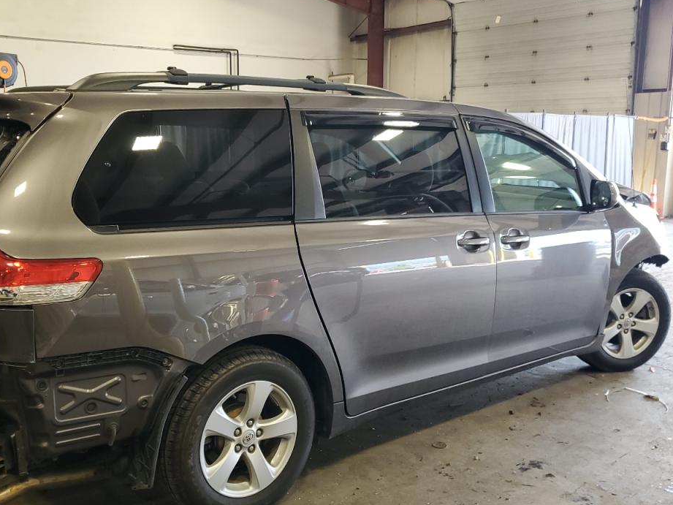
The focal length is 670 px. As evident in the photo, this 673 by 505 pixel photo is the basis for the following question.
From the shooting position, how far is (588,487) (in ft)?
10.3

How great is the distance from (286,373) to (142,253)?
0.80 metres

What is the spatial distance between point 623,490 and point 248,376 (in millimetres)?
1827

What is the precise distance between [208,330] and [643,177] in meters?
13.8

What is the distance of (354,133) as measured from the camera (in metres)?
3.07

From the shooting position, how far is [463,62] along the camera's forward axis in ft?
53.4

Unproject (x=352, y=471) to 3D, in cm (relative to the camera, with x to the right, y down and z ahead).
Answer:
(8, 106, 320)

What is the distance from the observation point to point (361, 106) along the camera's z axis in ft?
10.2

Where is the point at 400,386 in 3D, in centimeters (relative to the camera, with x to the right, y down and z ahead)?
(30, 63, 316)

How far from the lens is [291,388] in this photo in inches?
108

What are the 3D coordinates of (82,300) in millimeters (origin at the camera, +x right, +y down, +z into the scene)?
(-839, 157, 2160)

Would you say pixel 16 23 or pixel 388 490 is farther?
pixel 16 23

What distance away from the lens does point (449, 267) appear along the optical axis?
3225 millimetres

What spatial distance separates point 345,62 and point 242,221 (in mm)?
15687

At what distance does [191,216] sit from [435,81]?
15297mm

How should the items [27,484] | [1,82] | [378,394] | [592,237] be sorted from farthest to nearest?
[1,82] > [592,237] > [378,394] > [27,484]

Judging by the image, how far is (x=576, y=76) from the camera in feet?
47.5

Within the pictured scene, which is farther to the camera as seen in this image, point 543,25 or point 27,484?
point 543,25

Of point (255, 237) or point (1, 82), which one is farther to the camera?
point (1, 82)

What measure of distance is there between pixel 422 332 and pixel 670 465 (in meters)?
1.41

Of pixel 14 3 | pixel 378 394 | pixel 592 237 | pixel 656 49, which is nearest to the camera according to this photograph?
pixel 378 394

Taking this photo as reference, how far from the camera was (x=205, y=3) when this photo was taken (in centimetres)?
1389

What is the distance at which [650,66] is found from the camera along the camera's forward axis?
544 inches
